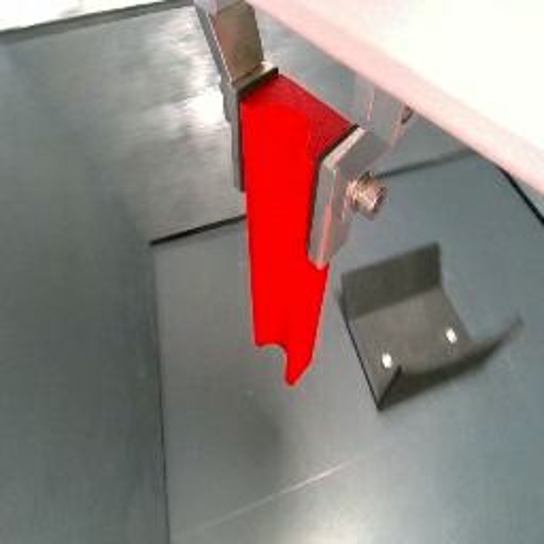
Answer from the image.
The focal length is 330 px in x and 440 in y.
The spot at pixel x=262, y=443 appears at a camera distance of 317 mm.
From the lens, the spot at pixel x=517, y=447 is about 310 mm away.
Of the spot at pixel x=517, y=477 and the spot at pixel x=417, y=256, the shallower in depth is the spot at pixel x=517, y=477.
When the spot at pixel x=181, y=234 and the spot at pixel x=79, y=506 are compared by distance to the camera, the closer is the spot at pixel x=79, y=506.
The depth of the spot at pixel x=326, y=506 is 292 mm.
